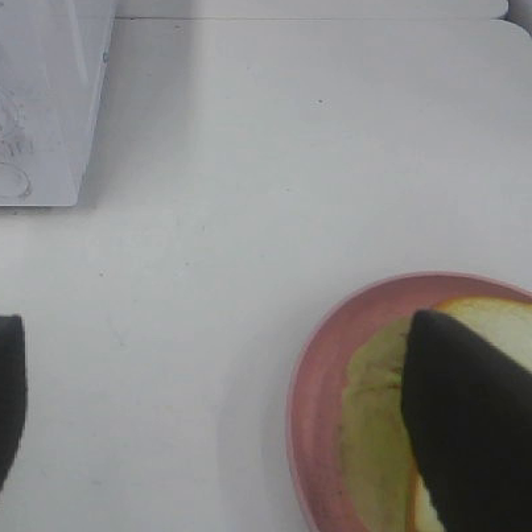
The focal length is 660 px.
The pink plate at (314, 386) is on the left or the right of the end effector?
right
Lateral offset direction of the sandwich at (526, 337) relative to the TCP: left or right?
right
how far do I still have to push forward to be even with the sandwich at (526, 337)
20.7 cm
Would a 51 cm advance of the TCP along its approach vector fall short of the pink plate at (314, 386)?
no
